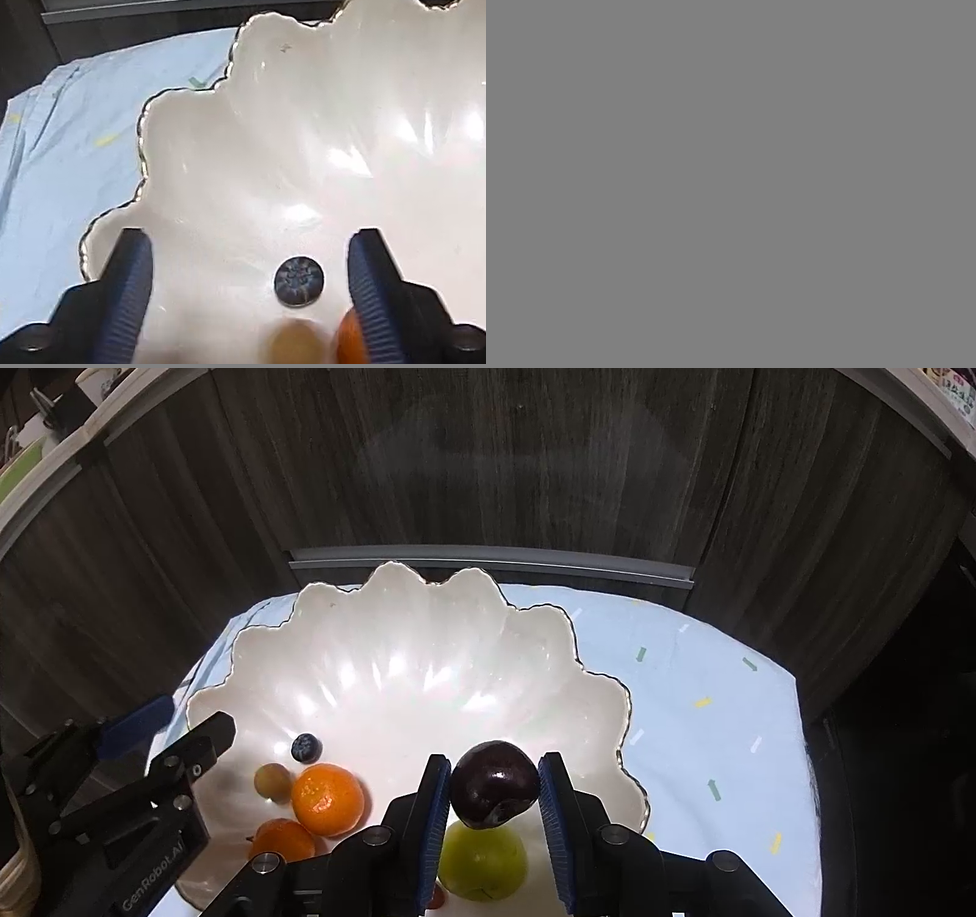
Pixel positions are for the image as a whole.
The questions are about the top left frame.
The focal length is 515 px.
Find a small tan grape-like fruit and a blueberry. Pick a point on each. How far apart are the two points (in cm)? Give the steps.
Small tan grape-like fruit: at (295, 354), depth ≈ 19.4 cm
Blueberry: at (297, 281), depth ≈ 20.5 cm
Difference across the image ≈ 2.9 cm
Depth difference = 20.5 - 19.4 = 1.1 cm
Distance = √(difference across the image² + depth difference²) = √(2.9² + 1.1²) = 3.1 cm
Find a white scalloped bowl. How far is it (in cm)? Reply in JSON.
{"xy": [422, 128], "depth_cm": 24.8}
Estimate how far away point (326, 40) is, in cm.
23.9
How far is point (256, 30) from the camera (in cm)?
22.9
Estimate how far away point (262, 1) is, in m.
0.455
